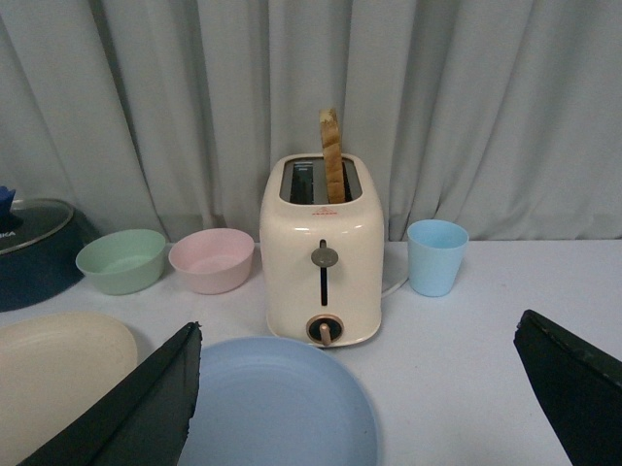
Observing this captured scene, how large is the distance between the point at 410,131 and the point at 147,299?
0.43 metres

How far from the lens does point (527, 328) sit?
0.10m

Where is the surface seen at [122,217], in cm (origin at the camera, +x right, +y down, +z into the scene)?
(-29.9, -3.1, 61.1)

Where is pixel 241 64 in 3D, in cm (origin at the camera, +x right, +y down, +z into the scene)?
(-8.8, -21.8, 48.3)

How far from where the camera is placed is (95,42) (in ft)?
1.52

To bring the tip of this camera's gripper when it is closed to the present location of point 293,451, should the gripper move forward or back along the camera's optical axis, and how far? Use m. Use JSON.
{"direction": "forward", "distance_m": 0.234}

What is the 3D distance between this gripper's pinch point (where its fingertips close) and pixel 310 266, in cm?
27.8

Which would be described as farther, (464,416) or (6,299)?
(6,299)

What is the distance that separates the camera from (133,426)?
7.1cm

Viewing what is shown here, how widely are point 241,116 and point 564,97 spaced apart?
1.389ft

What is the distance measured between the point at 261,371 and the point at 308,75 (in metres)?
0.37

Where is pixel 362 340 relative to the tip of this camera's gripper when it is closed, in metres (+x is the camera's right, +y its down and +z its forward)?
(0.050, 0.092, 0.331)

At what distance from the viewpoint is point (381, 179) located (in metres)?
0.55

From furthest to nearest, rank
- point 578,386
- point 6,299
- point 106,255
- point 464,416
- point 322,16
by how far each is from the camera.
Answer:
point 106,255, point 6,299, point 322,16, point 464,416, point 578,386

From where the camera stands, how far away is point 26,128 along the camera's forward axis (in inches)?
21.04

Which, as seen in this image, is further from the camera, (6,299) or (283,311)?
(6,299)

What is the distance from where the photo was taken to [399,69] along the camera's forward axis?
18.31 inches

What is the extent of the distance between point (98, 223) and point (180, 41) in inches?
12.49

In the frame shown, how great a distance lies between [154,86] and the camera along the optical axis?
0.50 m

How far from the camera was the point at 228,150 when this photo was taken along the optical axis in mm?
543

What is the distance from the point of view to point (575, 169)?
1.811ft

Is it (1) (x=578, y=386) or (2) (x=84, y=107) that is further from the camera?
(2) (x=84, y=107)

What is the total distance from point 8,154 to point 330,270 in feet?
1.68

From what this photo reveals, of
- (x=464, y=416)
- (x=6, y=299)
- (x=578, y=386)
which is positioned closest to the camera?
(x=578, y=386)

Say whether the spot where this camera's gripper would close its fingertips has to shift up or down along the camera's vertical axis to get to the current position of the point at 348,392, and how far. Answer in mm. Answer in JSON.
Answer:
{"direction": "down", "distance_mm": 126}

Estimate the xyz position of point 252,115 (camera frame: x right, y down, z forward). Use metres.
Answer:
(-0.080, -0.165, 0.519)

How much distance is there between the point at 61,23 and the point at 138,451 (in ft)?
1.77
